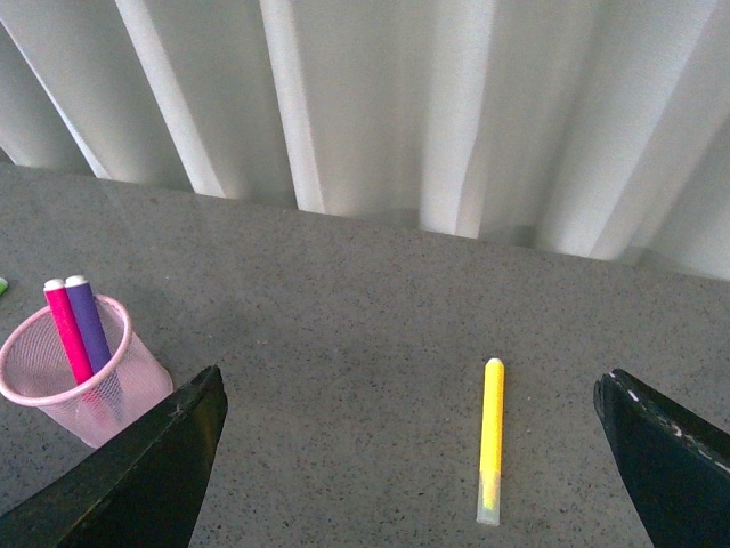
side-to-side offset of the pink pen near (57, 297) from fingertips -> That's 0.229 metres to the left.
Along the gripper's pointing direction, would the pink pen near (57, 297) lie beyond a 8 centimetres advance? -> Yep
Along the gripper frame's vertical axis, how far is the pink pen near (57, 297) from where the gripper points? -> Shift 0.103 metres down.
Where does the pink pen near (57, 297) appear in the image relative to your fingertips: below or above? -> In the image, the pink pen near (57, 297) is above the fingertips.
